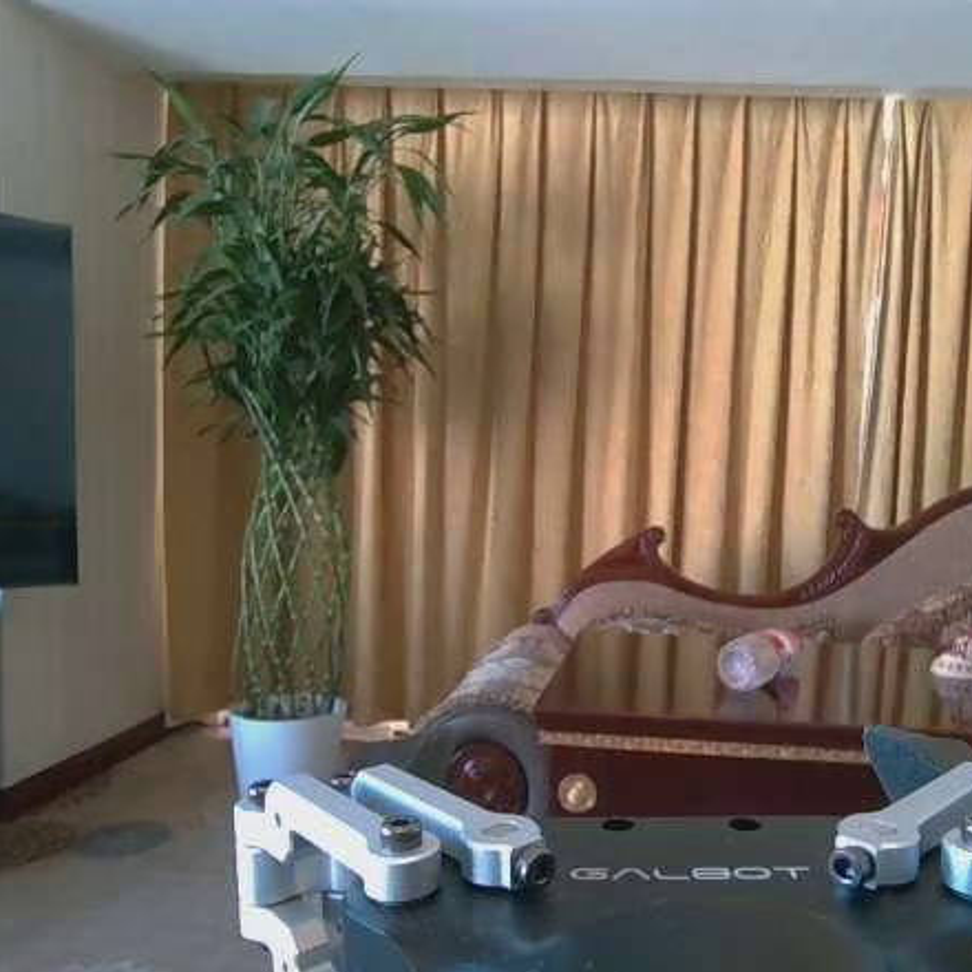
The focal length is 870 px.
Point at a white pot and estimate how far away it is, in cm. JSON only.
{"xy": [268, 749], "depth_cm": 239.6}
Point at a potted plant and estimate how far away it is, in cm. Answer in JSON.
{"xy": [297, 314], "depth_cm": 230.8}
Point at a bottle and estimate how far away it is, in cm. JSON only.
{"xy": [749, 661], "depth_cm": 104.7}
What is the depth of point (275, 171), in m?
2.324
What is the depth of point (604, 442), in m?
3.097
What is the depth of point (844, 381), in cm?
301.3
